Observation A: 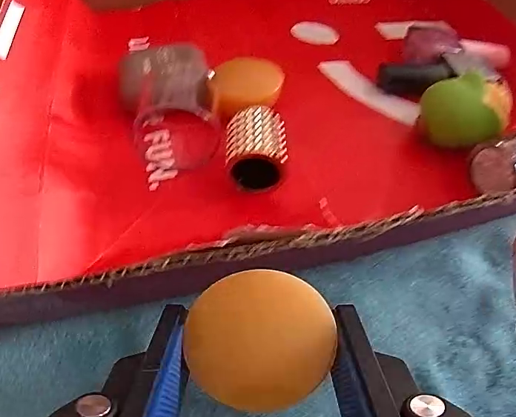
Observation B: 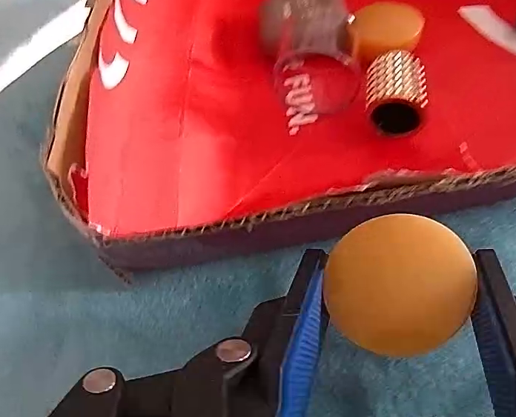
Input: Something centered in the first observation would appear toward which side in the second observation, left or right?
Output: Right.
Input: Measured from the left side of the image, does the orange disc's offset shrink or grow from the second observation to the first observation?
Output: Shrink.
